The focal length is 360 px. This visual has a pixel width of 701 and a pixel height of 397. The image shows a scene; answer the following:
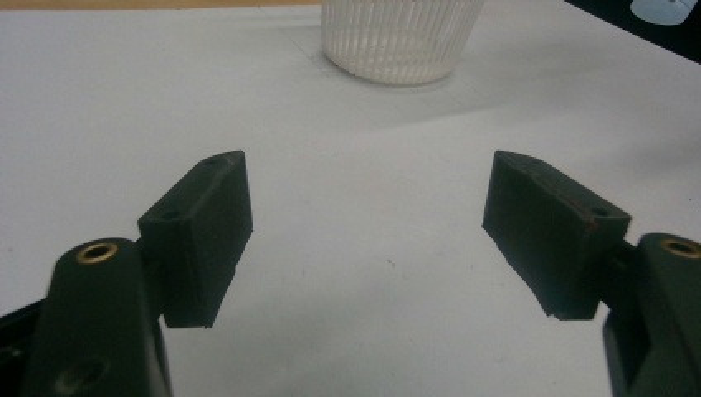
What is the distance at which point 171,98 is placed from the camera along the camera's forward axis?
234 millimetres

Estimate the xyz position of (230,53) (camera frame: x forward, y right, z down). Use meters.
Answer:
(0.289, -0.096, -0.117)

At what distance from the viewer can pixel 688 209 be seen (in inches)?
9.73

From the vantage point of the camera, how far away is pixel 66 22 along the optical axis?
27.9cm

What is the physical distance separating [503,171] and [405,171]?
124 millimetres

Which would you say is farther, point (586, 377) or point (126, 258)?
point (586, 377)

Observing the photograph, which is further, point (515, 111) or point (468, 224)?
point (515, 111)

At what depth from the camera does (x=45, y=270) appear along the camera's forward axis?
0.141m

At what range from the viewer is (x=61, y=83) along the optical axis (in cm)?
22.4

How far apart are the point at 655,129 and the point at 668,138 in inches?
0.51

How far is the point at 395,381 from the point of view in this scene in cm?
13.5

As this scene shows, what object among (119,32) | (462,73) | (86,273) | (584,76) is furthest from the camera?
(584,76)

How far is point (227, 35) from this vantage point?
0.312 m

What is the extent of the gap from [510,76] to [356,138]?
0.210 metres

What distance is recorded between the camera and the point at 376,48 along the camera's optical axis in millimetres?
273

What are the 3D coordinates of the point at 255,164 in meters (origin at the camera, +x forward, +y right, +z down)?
(0.204, -0.053, -0.019)

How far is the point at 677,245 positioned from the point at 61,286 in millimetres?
116
